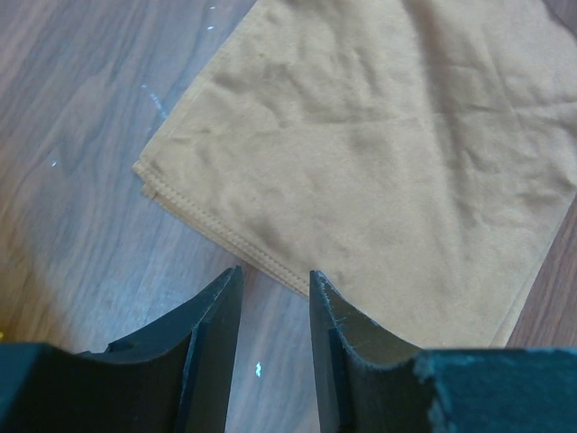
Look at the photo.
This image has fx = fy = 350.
- Give me the depth of the spot at (203, 50). No need to be exact.
- about 206 mm
- Need depth of the spot at (337, 197) from the camera. No need to be exact.
- about 221 mm
- depth from camera for the spot at (329, 57)
No need to be exact.
- about 219 mm
- Between the spot at (272, 170) and the spot at (337, 197), how far is it? No need to be exact.
- about 44 mm
- If I'm looking through this camera, how far away is the spot at (118, 345)? No need to be exact.
- about 72 mm
- what is distance of the spot at (268, 211) to the camera
No need to be exact.
- about 214 mm
- Report the depth value at the spot at (308, 335). No need to be exact.
- about 221 mm
